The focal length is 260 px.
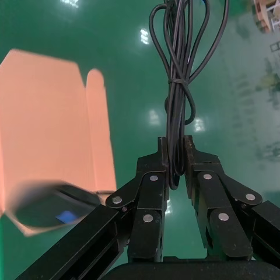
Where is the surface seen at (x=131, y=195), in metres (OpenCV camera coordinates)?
(-0.003, 0.023, 0.105)

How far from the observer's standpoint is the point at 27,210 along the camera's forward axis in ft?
1.469

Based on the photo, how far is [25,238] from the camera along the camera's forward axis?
47.4 cm

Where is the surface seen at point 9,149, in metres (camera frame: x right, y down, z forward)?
(-0.218, 0.015, 0.443)

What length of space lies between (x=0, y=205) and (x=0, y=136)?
0.371ft

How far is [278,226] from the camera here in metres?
0.081

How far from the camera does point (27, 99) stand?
0.475 metres

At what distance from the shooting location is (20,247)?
0.465m

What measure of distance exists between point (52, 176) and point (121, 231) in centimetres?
41.8

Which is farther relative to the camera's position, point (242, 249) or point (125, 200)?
point (125, 200)

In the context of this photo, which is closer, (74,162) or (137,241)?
(137,241)

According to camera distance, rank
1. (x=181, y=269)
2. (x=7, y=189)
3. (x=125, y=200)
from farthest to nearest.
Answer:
(x=7, y=189) > (x=125, y=200) > (x=181, y=269)

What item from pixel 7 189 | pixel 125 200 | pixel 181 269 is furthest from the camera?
pixel 7 189

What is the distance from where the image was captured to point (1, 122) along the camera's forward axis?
17.34 inches

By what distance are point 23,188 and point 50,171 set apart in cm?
5.5

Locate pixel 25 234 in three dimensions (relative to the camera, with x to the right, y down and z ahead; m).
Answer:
(-0.207, 0.173, 0.475)

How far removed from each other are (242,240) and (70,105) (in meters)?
0.501

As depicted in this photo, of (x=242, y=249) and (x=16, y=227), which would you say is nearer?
(x=242, y=249)

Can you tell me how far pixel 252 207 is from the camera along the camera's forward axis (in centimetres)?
9.2

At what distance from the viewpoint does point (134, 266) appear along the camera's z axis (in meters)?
0.066

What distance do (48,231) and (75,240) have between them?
0.473 m

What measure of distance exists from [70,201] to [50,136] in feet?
0.429

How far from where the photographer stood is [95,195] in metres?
0.546
